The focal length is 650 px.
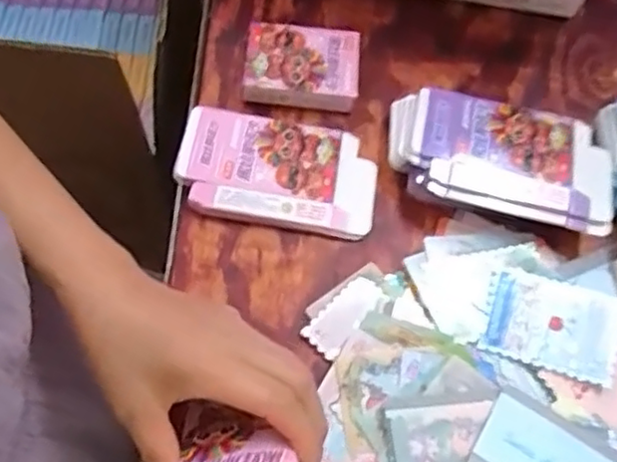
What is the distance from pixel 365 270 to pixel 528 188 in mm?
134

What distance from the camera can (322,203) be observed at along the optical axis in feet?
1.605

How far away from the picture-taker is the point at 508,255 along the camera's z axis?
0.479 metres

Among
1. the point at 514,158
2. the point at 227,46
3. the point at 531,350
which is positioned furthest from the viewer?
the point at 227,46

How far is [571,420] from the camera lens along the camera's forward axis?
0.432m

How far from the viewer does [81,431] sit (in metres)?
0.427

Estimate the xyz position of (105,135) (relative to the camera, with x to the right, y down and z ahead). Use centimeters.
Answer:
(-20.7, -9.7, 65.8)

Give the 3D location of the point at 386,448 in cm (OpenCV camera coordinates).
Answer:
(5.0, 13.9, 42.0)

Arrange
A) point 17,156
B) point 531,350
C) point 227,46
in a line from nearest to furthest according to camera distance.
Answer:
1. point 17,156
2. point 531,350
3. point 227,46

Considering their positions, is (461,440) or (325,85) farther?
(325,85)

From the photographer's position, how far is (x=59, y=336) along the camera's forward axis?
1.417 ft

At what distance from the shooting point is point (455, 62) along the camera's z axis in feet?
1.854

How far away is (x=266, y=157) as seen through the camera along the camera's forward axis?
0.501 meters

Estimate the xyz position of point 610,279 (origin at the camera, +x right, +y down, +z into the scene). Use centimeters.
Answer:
(21.7, 3.5, 47.7)

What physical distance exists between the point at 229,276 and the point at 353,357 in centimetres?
10.8

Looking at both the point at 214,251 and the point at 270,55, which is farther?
the point at 270,55

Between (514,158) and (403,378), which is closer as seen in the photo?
(403,378)

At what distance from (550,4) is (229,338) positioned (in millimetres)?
429

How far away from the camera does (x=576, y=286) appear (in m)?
0.469

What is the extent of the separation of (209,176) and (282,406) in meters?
0.210

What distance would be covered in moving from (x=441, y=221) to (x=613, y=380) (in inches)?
6.27

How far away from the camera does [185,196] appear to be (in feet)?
1.602

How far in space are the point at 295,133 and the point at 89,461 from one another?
11.00 inches
